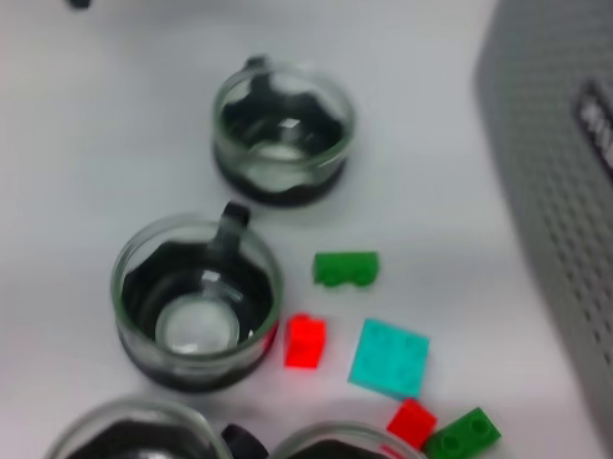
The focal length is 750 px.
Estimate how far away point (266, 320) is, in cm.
33.8
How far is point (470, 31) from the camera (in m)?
0.510
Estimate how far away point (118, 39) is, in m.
0.497
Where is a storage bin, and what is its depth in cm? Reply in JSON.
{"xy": [573, 128], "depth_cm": 33.9}
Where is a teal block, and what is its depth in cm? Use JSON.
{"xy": [389, 359], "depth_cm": 34.8}
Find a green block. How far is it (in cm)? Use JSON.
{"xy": [345, 269], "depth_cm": 37.0}
